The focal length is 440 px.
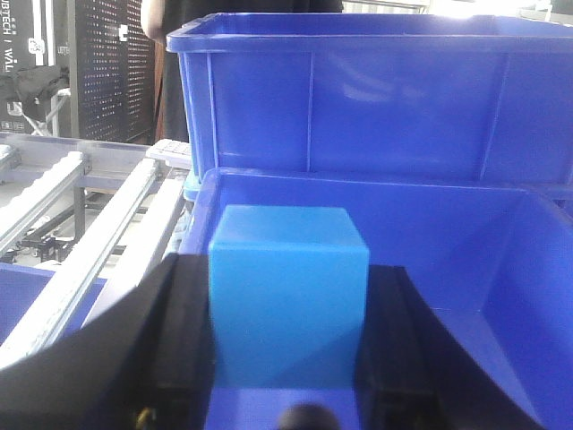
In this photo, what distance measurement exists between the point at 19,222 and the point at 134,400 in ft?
2.30

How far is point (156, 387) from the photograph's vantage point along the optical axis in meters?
0.08

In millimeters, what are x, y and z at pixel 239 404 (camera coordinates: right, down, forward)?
(-31, 185, 390)

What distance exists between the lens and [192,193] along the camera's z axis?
462 mm

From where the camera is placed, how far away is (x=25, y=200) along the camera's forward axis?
71.5 centimetres

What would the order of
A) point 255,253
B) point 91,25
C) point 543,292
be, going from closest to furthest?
point 255,253 < point 543,292 < point 91,25

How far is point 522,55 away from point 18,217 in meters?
0.69

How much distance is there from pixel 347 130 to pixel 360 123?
0.047ft

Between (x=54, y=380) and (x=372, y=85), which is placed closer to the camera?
(x=54, y=380)

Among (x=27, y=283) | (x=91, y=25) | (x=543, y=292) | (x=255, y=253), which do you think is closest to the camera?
(x=255, y=253)

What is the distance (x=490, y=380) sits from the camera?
75mm

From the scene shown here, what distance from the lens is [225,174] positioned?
45.5cm

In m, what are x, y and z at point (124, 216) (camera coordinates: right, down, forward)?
(-0.244, 0.037, 0.719)

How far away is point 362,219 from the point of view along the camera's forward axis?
47.0cm

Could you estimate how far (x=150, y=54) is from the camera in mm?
2316

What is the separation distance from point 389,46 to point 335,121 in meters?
0.09

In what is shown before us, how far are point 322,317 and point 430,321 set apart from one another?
2.2 centimetres

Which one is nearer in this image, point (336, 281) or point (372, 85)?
point (336, 281)

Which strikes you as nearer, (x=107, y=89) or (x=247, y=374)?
(x=247, y=374)

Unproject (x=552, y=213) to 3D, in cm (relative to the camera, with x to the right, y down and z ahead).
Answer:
(25.5, 1.9, 40.7)

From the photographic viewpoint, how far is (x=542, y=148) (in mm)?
452

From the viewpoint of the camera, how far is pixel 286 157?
0.47 m

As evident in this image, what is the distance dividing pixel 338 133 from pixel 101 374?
404 millimetres
